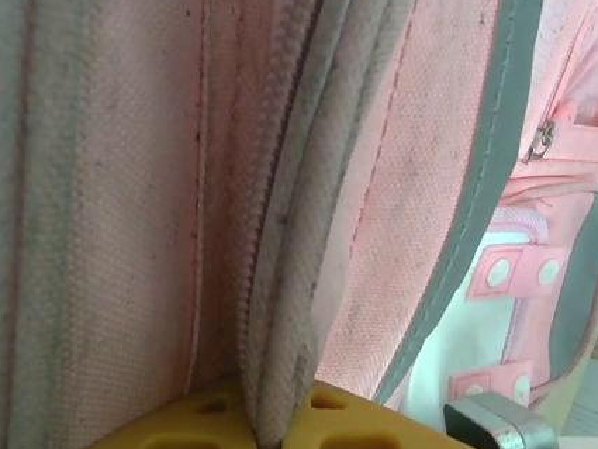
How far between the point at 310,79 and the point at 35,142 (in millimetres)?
30

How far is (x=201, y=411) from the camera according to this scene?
0.081 metres

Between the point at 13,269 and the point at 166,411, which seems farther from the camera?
the point at 166,411

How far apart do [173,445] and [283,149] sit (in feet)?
0.134

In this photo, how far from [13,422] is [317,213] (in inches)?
1.65

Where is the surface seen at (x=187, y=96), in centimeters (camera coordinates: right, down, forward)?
(-1.4, -1.6, 6.9)

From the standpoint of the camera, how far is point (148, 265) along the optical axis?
0.071m

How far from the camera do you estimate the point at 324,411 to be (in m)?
0.079

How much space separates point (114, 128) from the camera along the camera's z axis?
6.2 cm

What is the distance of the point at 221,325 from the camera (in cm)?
8.3

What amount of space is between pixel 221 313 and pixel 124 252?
0.020 m

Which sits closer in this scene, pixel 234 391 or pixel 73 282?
pixel 73 282

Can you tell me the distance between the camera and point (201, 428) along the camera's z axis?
0.243 ft

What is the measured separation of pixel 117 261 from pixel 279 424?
31 mm

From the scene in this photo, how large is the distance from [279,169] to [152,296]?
0.025 meters

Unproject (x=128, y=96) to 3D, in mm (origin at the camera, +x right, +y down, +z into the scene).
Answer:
(-20, -15, 62)

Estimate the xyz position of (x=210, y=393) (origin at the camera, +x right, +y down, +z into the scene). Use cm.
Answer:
(-1.4, 2.6, 8.5)

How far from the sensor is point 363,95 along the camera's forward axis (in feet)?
0.204

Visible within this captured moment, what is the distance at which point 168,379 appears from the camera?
0.262 ft

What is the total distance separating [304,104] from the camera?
62 mm

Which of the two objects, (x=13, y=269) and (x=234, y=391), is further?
(x=234, y=391)
